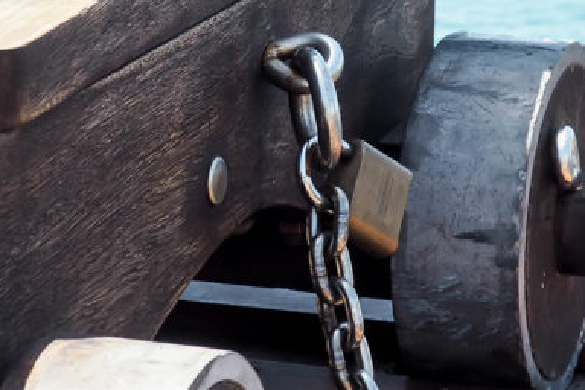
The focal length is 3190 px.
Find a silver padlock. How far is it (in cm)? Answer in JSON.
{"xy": [374, 197], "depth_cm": 214.2}
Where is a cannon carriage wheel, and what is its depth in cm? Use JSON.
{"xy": [495, 212], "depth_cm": 228.2}
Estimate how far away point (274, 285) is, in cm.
252.3
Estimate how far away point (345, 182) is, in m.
2.11
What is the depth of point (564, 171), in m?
2.36
